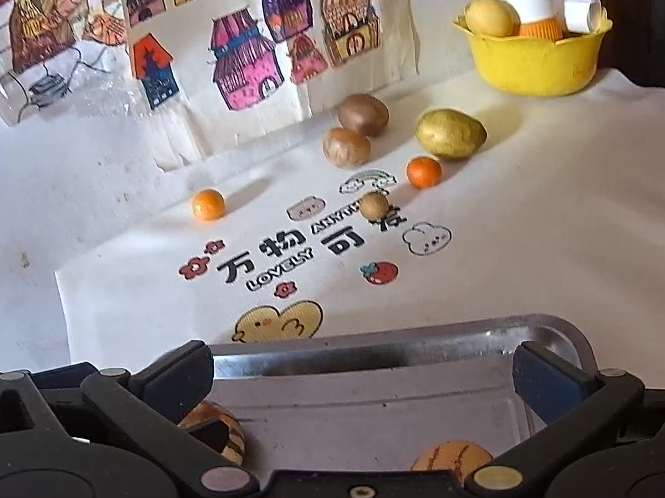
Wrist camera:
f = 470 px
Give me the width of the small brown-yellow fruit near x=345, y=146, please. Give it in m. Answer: 0.052 metres
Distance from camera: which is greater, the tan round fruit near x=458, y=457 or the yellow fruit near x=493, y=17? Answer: the yellow fruit
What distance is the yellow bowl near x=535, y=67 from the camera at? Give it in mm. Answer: 511 millimetres
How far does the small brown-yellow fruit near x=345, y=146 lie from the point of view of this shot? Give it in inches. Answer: 19.2 inches
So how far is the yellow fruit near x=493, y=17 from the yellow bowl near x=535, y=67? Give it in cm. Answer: 8.0 centimetres
